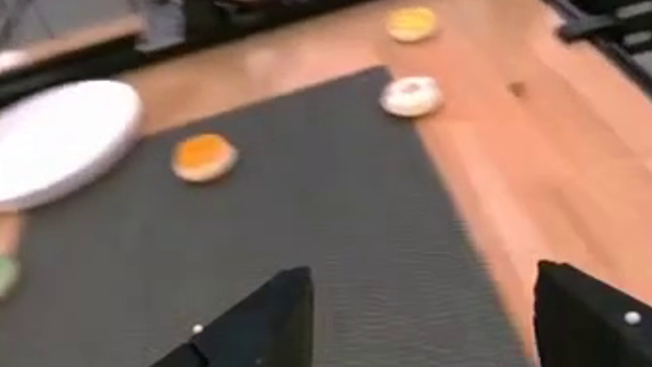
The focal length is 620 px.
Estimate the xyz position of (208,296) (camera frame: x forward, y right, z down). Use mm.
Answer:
(439, -81, 79)

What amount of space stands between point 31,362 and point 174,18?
47.0 centimetres

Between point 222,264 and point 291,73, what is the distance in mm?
260

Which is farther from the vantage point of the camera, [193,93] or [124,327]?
[193,93]

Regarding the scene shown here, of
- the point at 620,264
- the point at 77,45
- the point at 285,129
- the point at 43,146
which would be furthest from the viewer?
the point at 77,45

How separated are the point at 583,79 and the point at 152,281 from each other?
1.276ft

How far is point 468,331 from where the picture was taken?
364 millimetres

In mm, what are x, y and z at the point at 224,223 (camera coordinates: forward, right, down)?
(494, -79, 31)

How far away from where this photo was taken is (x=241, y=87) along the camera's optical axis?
0.654 metres

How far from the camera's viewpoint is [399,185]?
47.9 cm

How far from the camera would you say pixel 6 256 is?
0.508 m

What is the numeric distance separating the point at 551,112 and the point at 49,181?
0.451 metres

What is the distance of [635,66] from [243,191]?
0.351m

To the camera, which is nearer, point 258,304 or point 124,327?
point 258,304

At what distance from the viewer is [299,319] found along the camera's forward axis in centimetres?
8.9

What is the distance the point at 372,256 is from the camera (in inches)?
16.89

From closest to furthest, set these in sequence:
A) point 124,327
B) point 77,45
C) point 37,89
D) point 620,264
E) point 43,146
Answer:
point 620,264 < point 124,327 < point 43,146 < point 37,89 < point 77,45

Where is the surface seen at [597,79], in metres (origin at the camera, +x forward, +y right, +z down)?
(0.520, 0.233, -0.089)

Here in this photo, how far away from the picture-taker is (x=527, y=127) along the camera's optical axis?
493 millimetres

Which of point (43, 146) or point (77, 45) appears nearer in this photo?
point (43, 146)

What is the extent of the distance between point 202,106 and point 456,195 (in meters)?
0.304

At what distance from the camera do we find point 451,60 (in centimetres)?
59.7

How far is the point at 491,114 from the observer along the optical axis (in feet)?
1.698
